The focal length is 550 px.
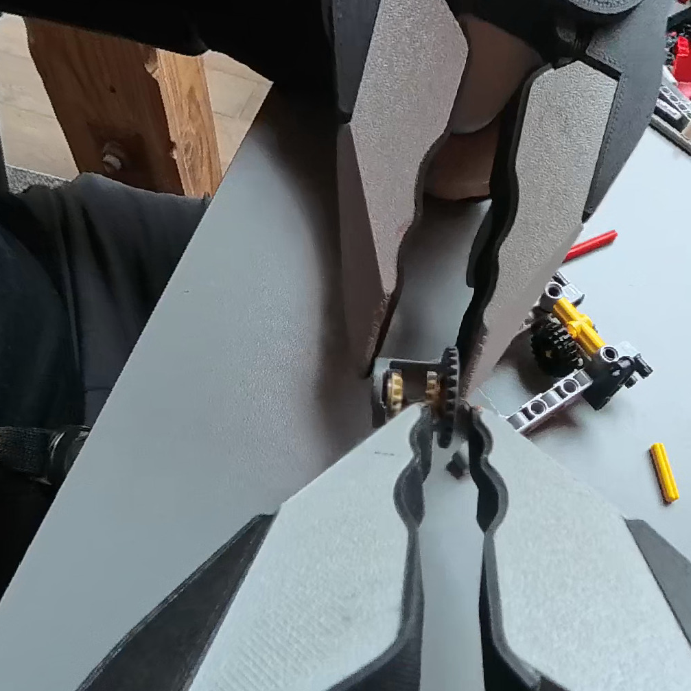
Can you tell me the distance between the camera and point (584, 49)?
6.71 inches

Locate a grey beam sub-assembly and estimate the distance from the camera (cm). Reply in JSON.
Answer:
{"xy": [578, 369], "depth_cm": 19.8}

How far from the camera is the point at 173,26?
0.342 metres

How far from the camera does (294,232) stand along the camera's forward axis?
248 mm

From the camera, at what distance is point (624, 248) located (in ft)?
0.855

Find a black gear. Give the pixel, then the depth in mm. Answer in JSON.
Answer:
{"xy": [449, 376], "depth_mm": 148}

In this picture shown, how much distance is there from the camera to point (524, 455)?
0.105 metres

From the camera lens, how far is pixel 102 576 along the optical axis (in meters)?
0.157

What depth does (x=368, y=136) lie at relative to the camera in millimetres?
158

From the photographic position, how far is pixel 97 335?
34.1 cm
